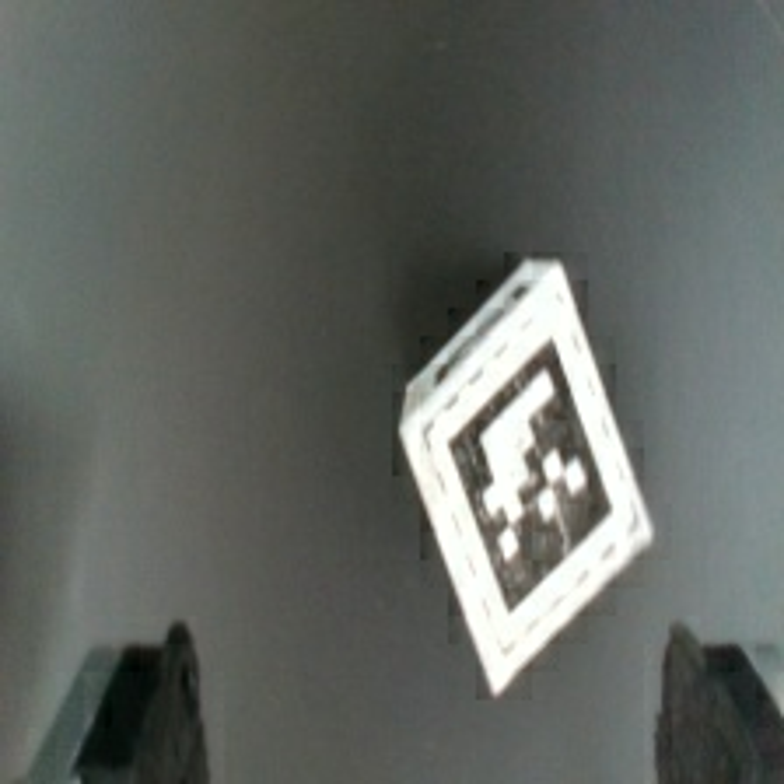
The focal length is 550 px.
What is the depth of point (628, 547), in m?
0.09
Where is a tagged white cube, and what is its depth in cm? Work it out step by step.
Position in the image: (516, 449)
Edges: (429, 505), (617, 441)
Apparent span = sqrt((617 - 429)^2 + (505 - 441)^2) = 199 px
Actual span ≈ 3.1 cm
Distance = focal length * actual span / apparent span = 550 * 3.1 / 199 = 8.6 cm
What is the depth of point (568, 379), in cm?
8.9
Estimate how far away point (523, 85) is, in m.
0.12
